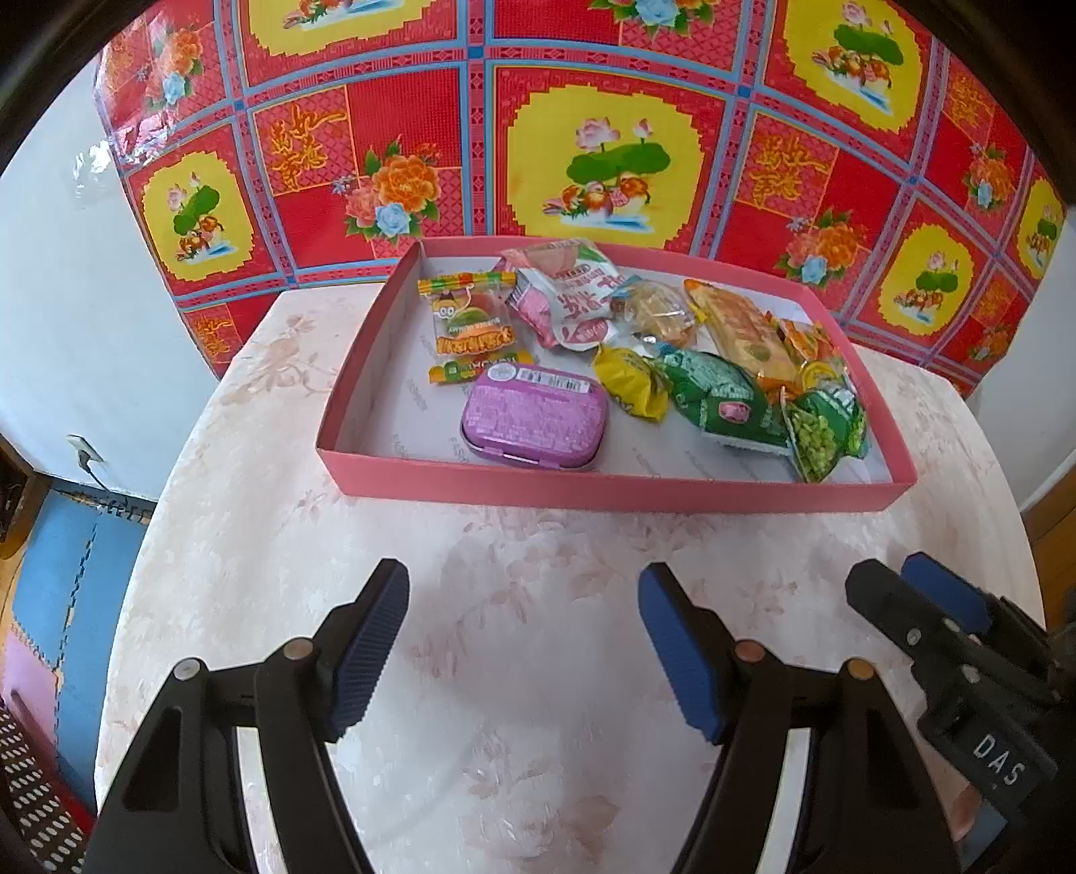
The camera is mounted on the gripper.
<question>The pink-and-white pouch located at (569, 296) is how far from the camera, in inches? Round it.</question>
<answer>7</answer>
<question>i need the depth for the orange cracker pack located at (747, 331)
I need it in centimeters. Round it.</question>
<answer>20</answer>
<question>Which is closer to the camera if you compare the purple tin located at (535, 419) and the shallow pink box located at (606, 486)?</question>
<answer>shallow pink box</answer>
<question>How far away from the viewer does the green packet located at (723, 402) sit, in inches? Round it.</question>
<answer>6</answer>
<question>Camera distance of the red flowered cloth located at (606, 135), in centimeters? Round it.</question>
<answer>17</answer>
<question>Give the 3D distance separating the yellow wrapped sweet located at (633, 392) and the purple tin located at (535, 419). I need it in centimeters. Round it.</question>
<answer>5</answer>
